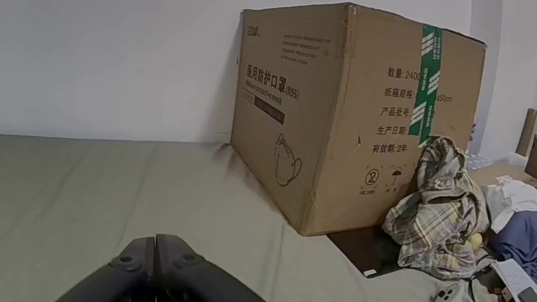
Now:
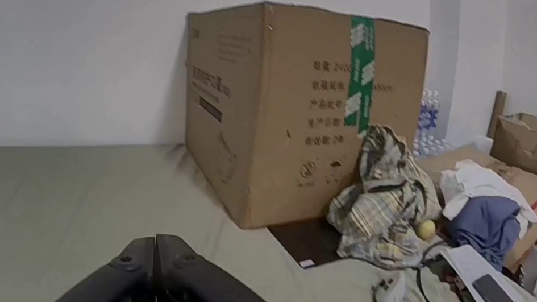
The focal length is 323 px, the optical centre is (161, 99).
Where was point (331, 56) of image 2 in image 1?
[404, 64]
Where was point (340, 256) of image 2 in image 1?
[400, 265]
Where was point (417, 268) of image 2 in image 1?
[469, 279]
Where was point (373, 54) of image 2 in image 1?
[439, 64]
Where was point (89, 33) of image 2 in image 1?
[140, 23]
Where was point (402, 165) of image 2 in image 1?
[458, 177]
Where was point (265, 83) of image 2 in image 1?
[342, 86]
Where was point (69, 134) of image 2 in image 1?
[112, 127]
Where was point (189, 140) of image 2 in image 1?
[236, 140]
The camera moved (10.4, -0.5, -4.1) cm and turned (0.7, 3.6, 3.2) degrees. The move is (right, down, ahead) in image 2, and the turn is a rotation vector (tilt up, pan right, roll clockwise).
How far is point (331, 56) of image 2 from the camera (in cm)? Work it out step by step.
Match in image 1: (404, 64)
Lens distortion: too large to triangulate
Depth ≈ 62.7 cm
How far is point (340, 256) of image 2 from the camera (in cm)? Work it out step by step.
Match in image 1: (400, 265)
Lens distortion: too large to triangulate
Depth ≈ 55.3 cm
